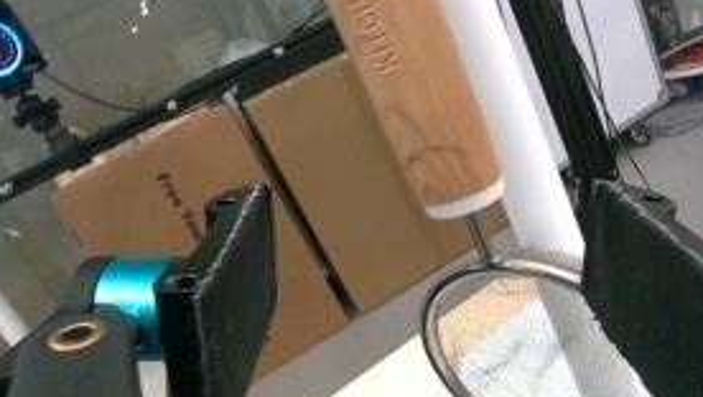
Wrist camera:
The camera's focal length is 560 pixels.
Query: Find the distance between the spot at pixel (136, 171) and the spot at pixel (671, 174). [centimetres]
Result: 190 cm
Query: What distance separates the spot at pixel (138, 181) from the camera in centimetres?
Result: 187 cm
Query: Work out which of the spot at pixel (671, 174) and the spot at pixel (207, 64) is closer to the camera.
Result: the spot at pixel (671, 174)
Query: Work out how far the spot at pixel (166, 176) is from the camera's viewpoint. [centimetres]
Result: 189 cm
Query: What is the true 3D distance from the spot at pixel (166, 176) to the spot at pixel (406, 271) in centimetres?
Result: 94 cm
